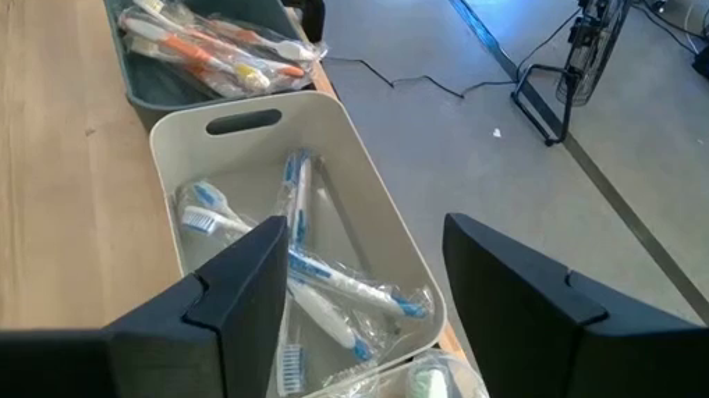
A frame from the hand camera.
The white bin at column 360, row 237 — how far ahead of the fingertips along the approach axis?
20.0 centimeters along the approach axis.

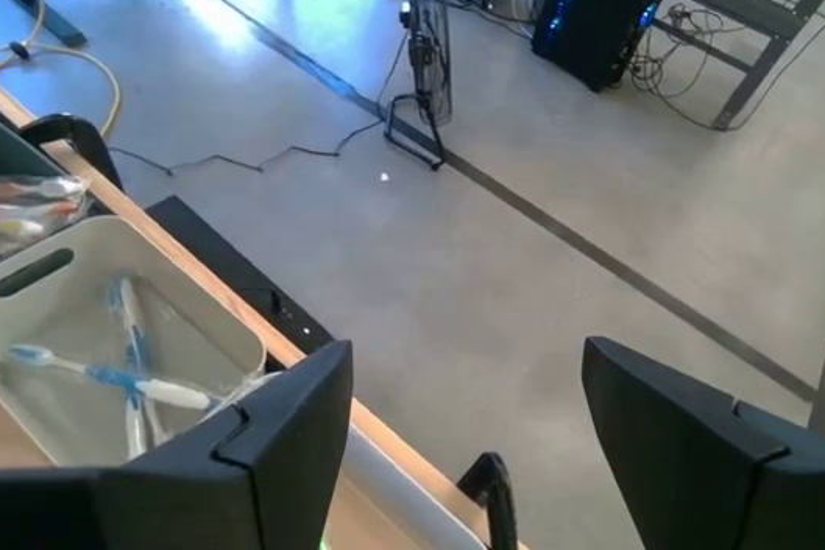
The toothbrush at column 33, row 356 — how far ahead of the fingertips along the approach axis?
23.0 centimeters along the approach axis.

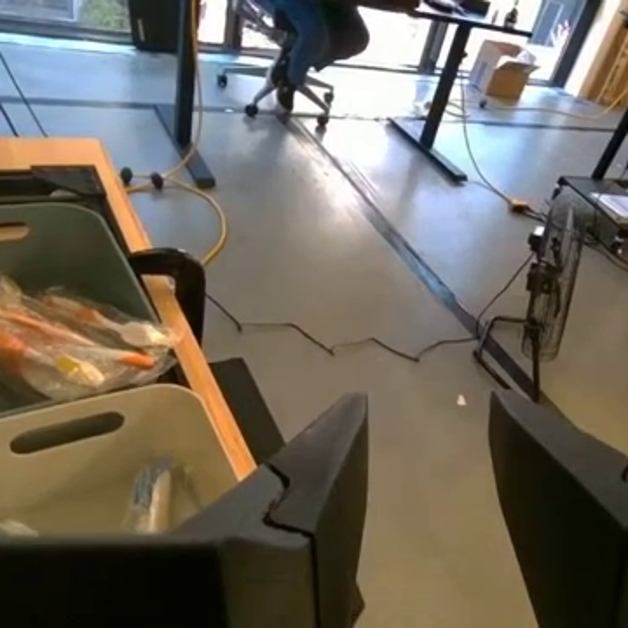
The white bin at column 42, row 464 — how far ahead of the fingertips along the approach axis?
16.7 centimeters along the approach axis.

